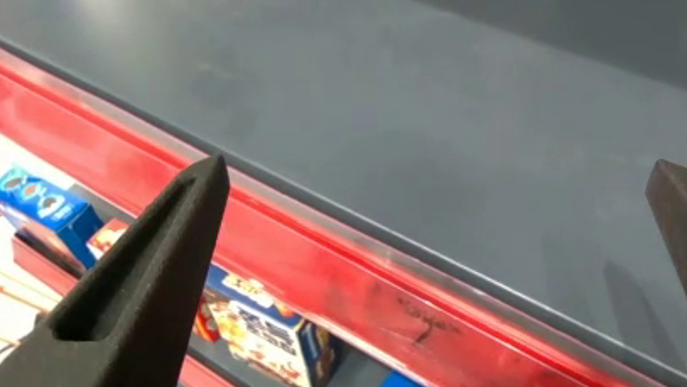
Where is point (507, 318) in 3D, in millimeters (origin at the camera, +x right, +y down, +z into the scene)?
(50, 38, 163)

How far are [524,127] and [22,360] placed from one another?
17.1cm

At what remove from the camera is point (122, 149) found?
223 mm

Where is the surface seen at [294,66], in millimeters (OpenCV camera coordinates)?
(-19, -52, 229)

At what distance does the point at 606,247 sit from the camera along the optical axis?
168mm

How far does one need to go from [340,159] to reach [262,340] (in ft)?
1.08

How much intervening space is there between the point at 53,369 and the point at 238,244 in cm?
14.4

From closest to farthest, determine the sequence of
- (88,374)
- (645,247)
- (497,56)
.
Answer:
(88,374) < (645,247) < (497,56)

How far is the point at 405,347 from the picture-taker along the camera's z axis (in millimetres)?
191

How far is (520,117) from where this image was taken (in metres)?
0.20

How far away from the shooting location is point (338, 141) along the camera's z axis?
0.666 ft

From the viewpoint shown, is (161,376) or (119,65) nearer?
(161,376)

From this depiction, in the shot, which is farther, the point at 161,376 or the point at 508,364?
the point at 508,364

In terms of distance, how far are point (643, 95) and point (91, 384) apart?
208mm

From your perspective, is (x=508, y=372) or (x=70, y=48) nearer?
(x=508, y=372)

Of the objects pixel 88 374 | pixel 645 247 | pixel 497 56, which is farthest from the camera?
pixel 497 56

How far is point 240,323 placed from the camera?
19.26 inches

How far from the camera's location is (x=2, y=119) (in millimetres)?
263

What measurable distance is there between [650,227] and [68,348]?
0.17 meters

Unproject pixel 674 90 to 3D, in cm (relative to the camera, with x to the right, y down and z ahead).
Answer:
(13.0, -4.1, 20.5)

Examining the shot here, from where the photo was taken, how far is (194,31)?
24.6 cm

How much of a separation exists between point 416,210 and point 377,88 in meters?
0.06

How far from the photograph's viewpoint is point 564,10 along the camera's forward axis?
0.24 metres
